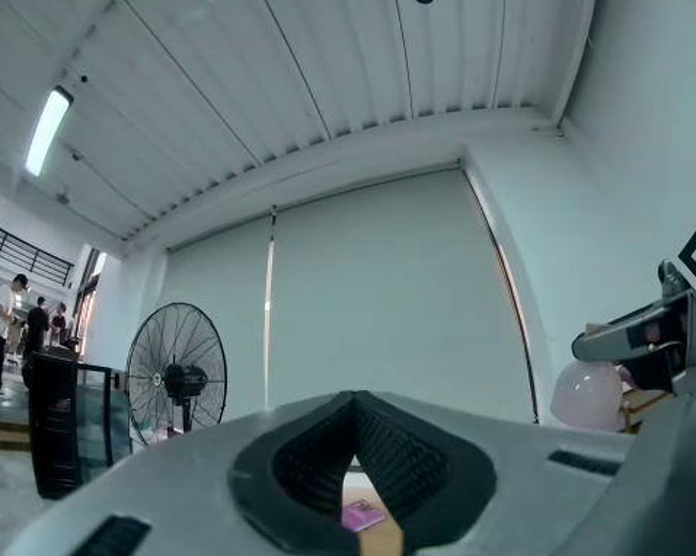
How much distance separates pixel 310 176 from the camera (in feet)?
6.141

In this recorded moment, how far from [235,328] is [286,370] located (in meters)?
0.633

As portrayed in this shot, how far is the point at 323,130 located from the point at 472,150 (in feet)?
4.064

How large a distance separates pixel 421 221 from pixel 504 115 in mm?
1278

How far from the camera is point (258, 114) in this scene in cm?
147.9

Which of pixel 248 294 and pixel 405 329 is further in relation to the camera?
pixel 248 294

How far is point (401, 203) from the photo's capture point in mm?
1707

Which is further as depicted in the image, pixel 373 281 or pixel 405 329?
pixel 373 281

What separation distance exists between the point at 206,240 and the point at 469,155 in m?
2.811

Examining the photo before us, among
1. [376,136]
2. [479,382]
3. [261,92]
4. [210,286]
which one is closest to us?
[479,382]

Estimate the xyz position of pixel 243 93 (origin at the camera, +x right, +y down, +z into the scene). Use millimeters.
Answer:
(-785, -1403, 1297)

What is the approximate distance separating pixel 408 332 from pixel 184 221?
2.674 metres

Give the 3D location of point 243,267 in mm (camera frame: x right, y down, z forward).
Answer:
(-980, -106, 1957)

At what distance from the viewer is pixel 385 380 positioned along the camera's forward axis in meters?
1.269

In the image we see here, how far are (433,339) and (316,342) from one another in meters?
0.778

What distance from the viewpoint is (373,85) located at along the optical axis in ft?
4.447

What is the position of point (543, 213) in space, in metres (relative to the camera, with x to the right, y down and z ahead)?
(1.292, -0.438, 1.143)

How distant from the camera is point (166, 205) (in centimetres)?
221.3

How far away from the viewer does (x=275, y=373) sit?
1488 millimetres

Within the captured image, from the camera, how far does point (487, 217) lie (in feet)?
4.795

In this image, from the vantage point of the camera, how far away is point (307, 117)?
61.95 inches

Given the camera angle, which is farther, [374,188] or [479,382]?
[374,188]

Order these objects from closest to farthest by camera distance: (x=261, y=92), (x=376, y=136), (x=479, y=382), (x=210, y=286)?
(x=479, y=382) → (x=261, y=92) → (x=376, y=136) → (x=210, y=286)
